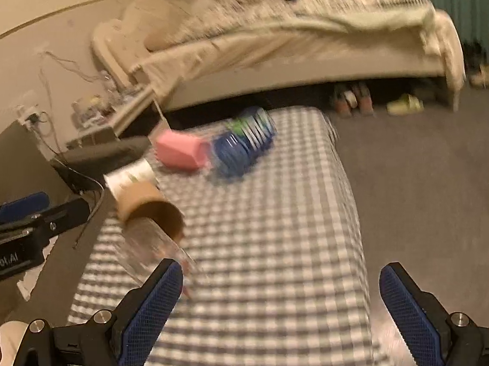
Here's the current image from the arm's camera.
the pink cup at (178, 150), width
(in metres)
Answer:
0.064 m
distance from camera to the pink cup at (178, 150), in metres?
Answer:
0.433 m
